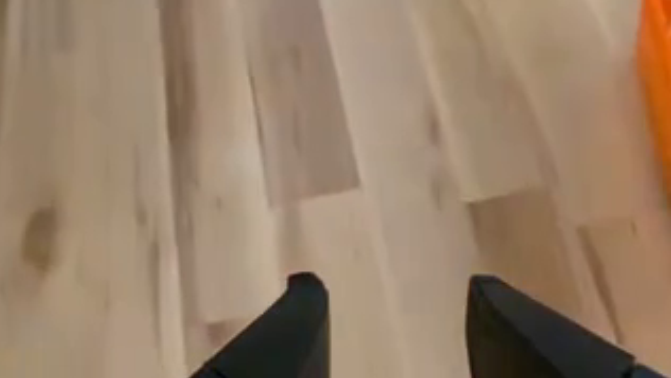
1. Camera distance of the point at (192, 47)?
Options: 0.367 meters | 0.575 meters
0.367 meters
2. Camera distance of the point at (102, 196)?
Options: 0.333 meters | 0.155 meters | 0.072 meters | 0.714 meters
0.333 meters
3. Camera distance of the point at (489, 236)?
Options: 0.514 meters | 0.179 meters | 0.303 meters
0.303 meters
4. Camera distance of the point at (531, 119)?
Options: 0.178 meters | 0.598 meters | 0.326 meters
0.326 meters
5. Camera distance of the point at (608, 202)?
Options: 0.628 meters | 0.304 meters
0.304 meters
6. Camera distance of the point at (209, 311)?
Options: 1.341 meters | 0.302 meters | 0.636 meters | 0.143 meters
0.302 meters
